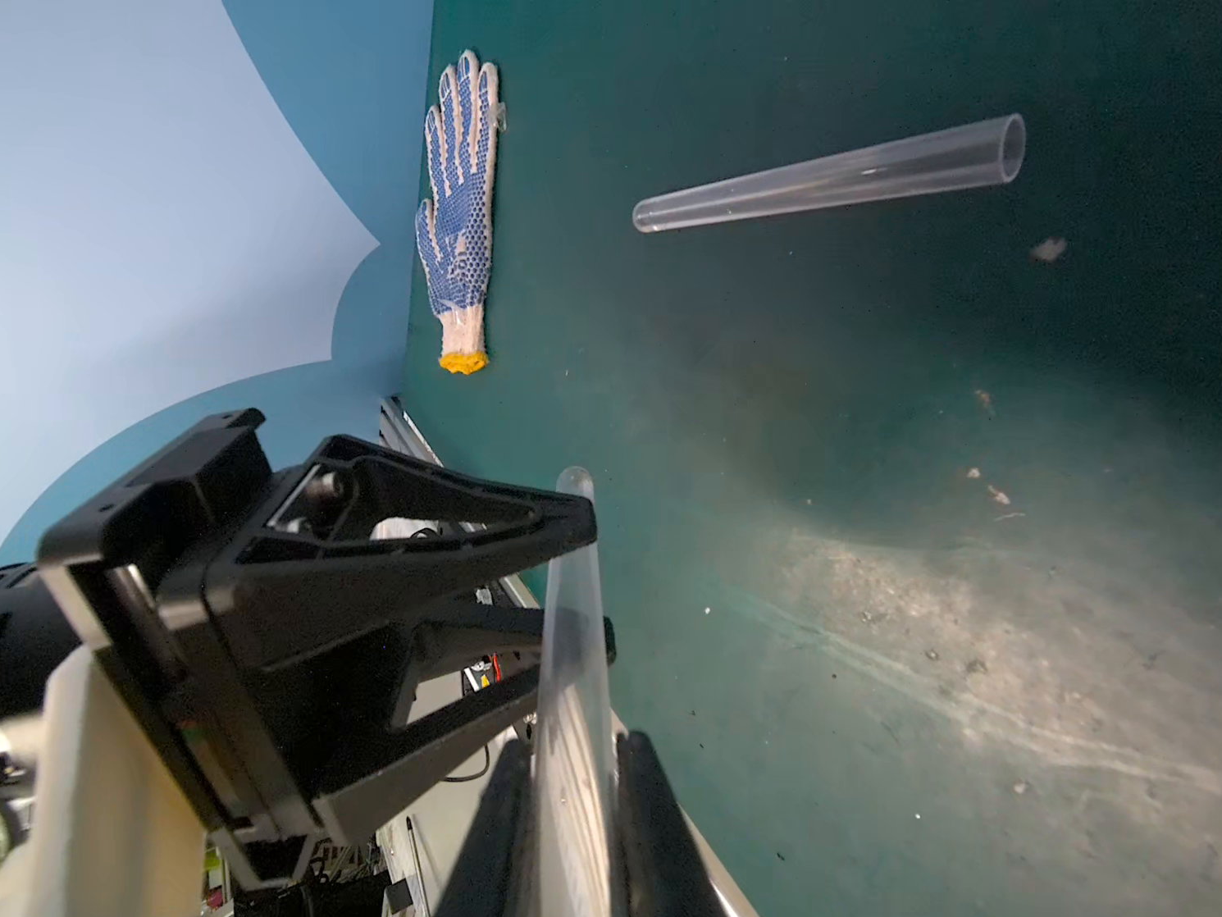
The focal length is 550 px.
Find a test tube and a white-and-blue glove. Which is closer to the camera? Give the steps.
Test tube: at (969, 155), depth ≈ 15.5 cm
White-and-blue glove: at (461, 120), depth ≈ 40.2 cm
Depths: 15.5 < 40.2
Closer to the camera: test tube
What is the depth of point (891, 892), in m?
0.19
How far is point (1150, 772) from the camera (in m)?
0.13
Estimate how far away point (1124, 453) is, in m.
0.13
